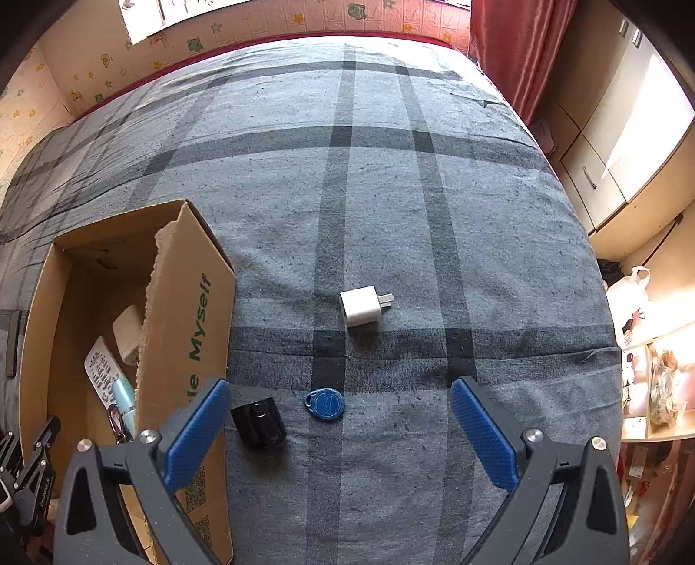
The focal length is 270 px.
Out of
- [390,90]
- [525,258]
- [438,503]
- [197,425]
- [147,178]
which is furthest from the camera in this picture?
[390,90]

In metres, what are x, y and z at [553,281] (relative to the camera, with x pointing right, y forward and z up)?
(0.239, 0.234, 0.023)

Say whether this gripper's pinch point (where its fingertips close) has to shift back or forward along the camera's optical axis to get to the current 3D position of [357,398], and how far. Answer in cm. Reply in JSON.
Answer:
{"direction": "forward", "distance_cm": 8.1}

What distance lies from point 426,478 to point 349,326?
0.491ft

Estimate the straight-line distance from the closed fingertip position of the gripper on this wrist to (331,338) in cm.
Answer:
9.9

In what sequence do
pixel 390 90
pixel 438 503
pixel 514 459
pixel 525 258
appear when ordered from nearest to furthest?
pixel 514 459
pixel 438 503
pixel 525 258
pixel 390 90

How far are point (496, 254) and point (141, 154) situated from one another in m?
0.60

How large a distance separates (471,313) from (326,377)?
14.5 cm

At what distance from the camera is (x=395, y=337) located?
22.6 centimetres

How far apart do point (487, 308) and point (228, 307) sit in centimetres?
24.3

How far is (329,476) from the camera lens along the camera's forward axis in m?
0.19

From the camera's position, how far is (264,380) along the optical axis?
21.6 centimetres

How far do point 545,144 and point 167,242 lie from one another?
133.3 centimetres

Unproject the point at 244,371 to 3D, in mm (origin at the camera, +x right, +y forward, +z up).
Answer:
(-86, 218, -61)

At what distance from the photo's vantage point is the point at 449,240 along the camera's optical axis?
0.847 ft

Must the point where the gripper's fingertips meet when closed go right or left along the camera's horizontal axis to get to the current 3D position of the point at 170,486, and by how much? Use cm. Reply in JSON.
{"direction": "left", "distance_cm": 5.2}

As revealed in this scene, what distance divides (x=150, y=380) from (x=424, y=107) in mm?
511

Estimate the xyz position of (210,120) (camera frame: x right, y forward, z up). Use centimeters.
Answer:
(-23.8, 35.8, 32.7)

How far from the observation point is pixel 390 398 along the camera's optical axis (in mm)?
208

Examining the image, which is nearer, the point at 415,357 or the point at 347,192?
the point at 415,357

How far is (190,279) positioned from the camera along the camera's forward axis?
163 millimetres

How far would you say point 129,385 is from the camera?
0.586 ft

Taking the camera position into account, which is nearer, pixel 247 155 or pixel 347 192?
pixel 347 192

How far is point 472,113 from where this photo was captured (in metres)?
0.35

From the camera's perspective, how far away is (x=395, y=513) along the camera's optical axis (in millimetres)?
169

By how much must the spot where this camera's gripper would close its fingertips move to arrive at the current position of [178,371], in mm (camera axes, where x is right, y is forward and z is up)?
(-105, 13, -8)

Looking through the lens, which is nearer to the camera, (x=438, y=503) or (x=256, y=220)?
(x=438, y=503)
